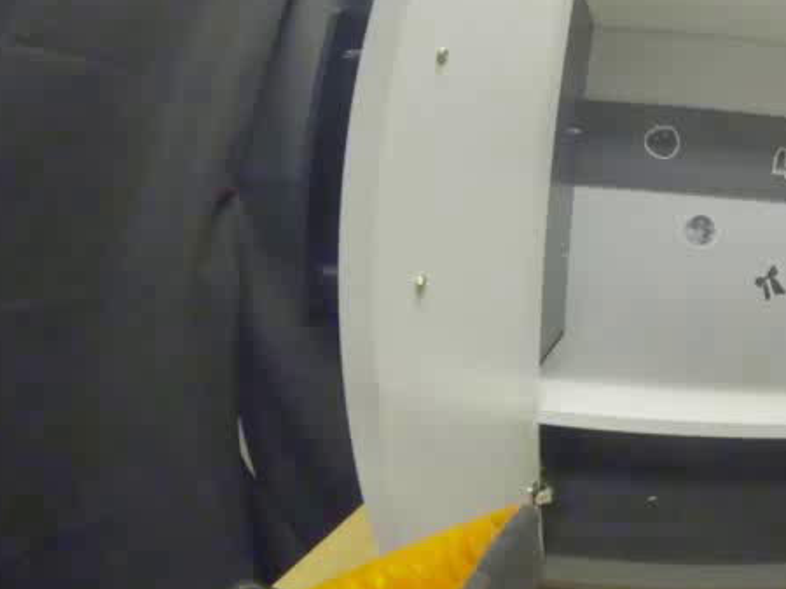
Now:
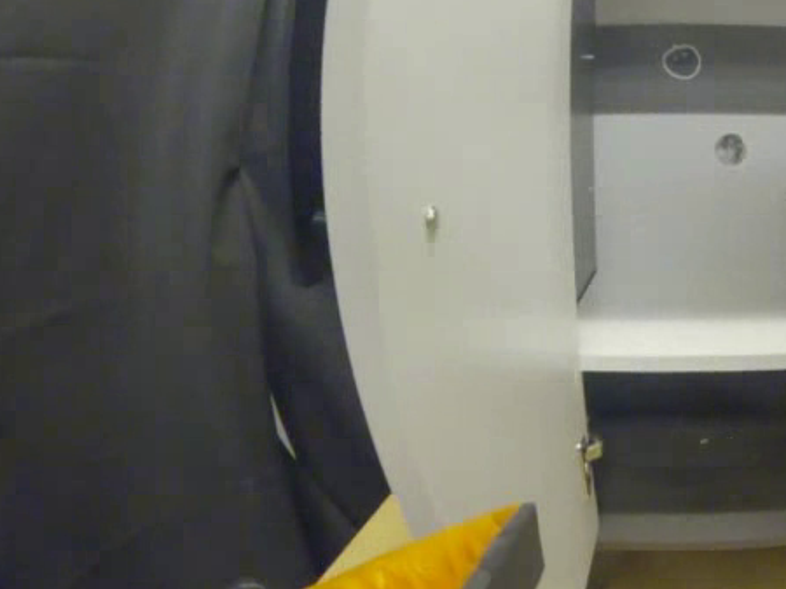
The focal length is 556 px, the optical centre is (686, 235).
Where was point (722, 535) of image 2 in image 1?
[656, 584]
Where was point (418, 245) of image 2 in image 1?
[407, 302]
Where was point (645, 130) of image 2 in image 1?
[621, 205]
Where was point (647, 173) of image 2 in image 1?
[619, 247]
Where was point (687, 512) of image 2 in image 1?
[626, 562]
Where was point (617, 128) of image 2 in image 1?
[595, 201]
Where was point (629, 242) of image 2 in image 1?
[595, 307]
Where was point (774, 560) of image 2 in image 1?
out of view
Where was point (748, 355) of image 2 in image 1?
[689, 422]
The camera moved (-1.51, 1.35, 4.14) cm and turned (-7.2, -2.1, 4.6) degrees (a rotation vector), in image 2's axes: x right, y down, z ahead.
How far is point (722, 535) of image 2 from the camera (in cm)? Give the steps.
Match in image 1: (656, 584)
Lens distortion: too large to triangulate
Depth by eye ≈ 42.6 cm
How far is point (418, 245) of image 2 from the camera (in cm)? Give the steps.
Match in image 1: (407, 302)
Lens distortion: too large to triangulate
Depth by eye ≈ 15.7 cm
